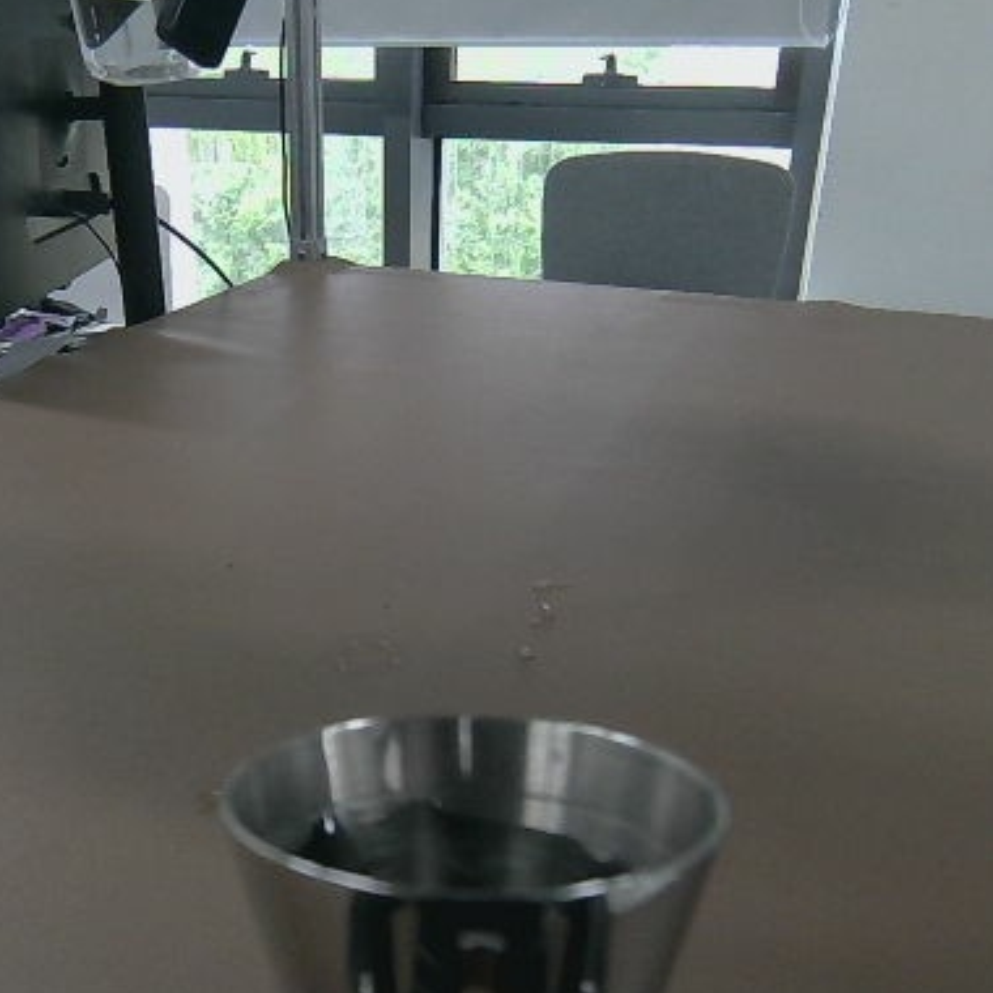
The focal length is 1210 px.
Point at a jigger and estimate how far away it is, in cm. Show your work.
Location: (442, 973)
Endpoints: (270, 955), (672, 955)
Size in the image = 672 - 270 = 402 px
True size ≈ 4.0 cm
Depth = focal length * true size / size in the image = 1210 * 4.0 / 402 = 12.0 cm
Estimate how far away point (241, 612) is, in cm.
60.2
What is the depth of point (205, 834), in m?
0.44
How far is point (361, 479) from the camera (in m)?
0.77
